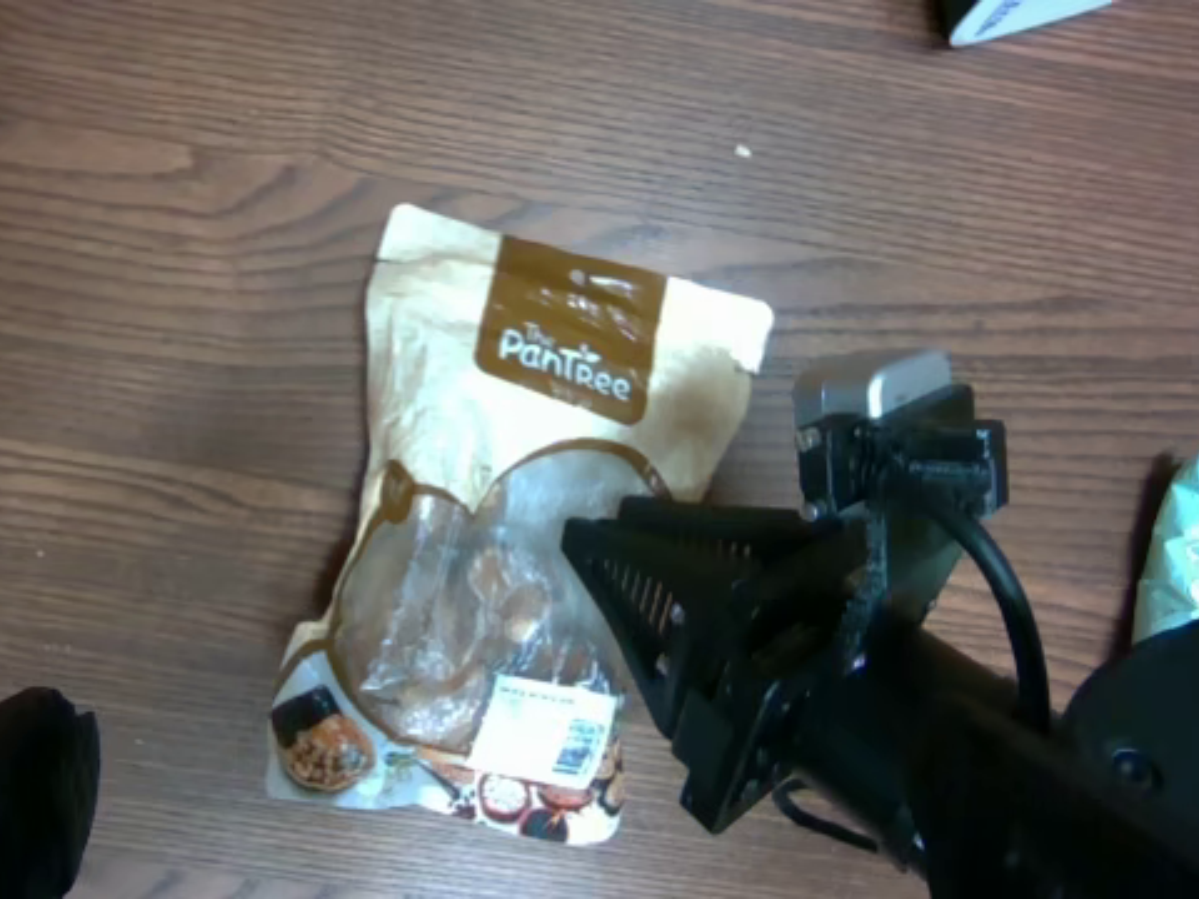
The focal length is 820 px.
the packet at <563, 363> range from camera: 316 millimetres
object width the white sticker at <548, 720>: 48 millimetres
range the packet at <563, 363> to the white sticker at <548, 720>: 135 millimetres
